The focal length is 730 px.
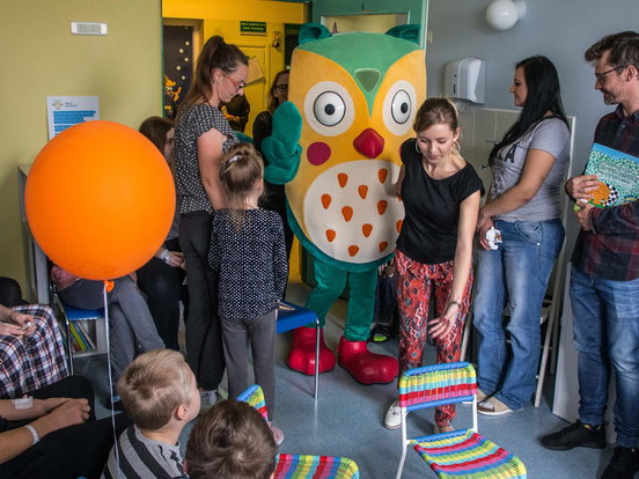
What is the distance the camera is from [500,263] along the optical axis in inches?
115

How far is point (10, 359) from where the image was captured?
100 inches

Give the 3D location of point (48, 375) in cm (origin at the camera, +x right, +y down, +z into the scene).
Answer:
(-101, 51, 270)

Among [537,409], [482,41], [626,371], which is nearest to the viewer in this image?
[626,371]

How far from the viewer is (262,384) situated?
282cm

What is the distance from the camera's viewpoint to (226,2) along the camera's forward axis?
5632 millimetres

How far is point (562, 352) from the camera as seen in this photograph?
2993 mm

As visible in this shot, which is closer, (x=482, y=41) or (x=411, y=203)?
(x=411, y=203)

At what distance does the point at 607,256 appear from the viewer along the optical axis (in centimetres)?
253

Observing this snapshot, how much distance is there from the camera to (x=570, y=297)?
2.78m

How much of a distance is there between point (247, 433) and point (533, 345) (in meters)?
1.85

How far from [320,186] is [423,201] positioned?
0.62 meters

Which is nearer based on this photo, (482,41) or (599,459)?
(599,459)

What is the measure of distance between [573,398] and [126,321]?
188 centimetres

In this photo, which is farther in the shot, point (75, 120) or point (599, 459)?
point (75, 120)

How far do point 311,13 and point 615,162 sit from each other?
2.47 m

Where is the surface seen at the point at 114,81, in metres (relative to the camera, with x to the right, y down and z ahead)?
(-1.13, -0.87, 4.00)

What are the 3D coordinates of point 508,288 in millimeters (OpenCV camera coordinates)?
(762, 198, 2916)

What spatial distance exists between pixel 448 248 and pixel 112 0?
2.38 meters

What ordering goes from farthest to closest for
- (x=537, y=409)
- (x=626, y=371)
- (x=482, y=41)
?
(x=482, y=41) > (x=537, y=409) > (x=626, y=371)

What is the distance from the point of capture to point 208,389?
303 cm

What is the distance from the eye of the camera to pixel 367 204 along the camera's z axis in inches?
123

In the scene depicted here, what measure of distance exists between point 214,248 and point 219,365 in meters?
0.57
